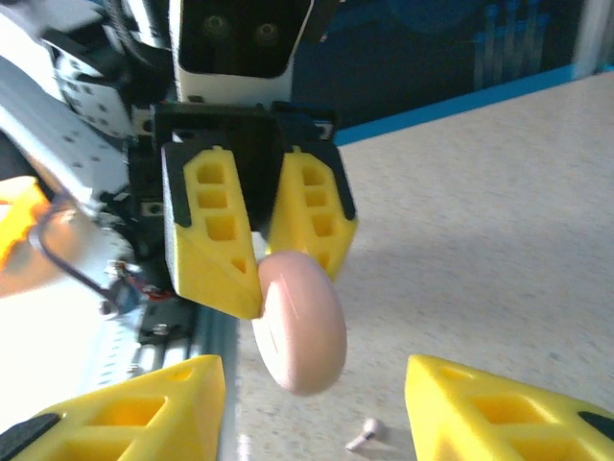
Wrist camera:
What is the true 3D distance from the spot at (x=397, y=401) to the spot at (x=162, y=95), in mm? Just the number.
301
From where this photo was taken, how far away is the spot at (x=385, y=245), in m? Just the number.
0.461
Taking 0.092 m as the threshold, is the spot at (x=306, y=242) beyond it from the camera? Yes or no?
yes
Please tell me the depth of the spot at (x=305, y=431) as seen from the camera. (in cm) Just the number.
31.5
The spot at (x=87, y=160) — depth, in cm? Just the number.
38.1
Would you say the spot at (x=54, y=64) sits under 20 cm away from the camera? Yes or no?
no
